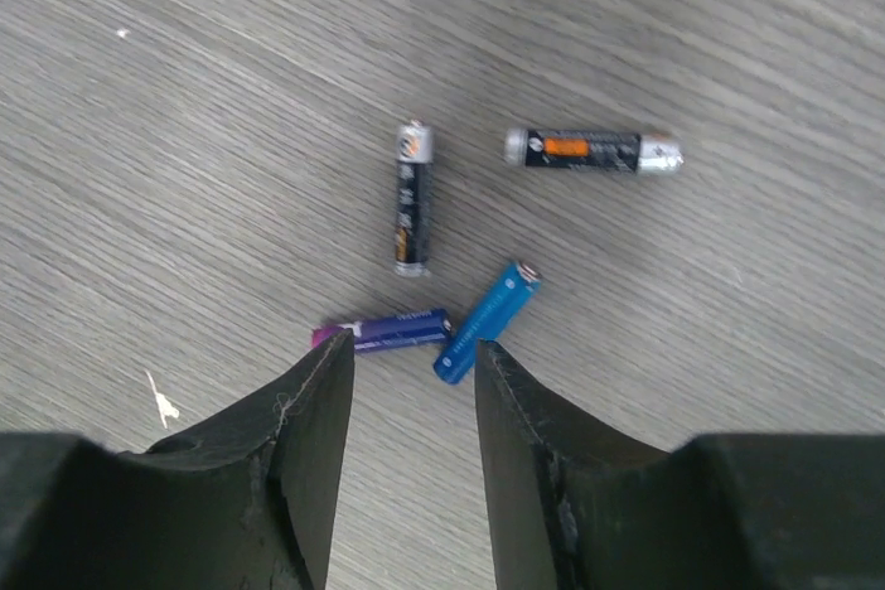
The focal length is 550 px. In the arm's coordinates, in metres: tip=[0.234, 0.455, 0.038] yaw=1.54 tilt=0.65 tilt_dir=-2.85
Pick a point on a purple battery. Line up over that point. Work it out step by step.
Purple battery: at (414, 328)
Where the gripper would land: (423, 333)
Error right in the picture ≈ -0.002 m
Error up in the picture ≈ 0.002 m
Picture right, in the arm's axes = (cos(yaw), sin(yaw)) = (cos(1.54), sin(1.54)) = (0.031, 1.000)
Picture up, in the arm's axes = (-sin(yaw), cos(yaw)) = (-1.000, 0.031)
Move = error right × picture right + error up × picture up = -0.002 × (0.031, 1.000) + 0.002 × (-1.000, 0.031) = (-0.002, -0.002) m
Goal = tip + move = (0.234, 0.455) + (-0.002, -0.002) = (0.232, 0.453) m
Distance to move = √((-0.002)² + (-0.002)²) = 0.003 m
Lined up before moving (within 0.02 m)? 0.003 < 0.02, so yes
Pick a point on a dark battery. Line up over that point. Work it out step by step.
Dark battery: at (414, 135)
Where the gripper would land: (423, 333)
Error right in the picture ≈ -0.002 m
Error up in the picture ≈ 0.057 m
Picture right, in the arm's axes = (cos(yaw), sin(yaw)) = (cos(1.54), sin(1.54)) = (0.031, 1.000)
Picture up, in the arm's axes = (-sin(yaw), cos(yaw)) = (-1.000, 0.031)
Move = error right × picture right + error up × picture up = -0.002 × (0.031, 1.000) + 0.057 × (-1.000, 0.031) = (-0.057, 0.000) m
Goal = tip + move = (0.234, 0.455) + (-0.057, 0.000) = (0.177, 0.455) m
Distance to move = √((-0.057)² + 0.000²) = 0.057 m
Lined up before moving (within 0.02 m)? 0.057 ≥ 0.02, so no
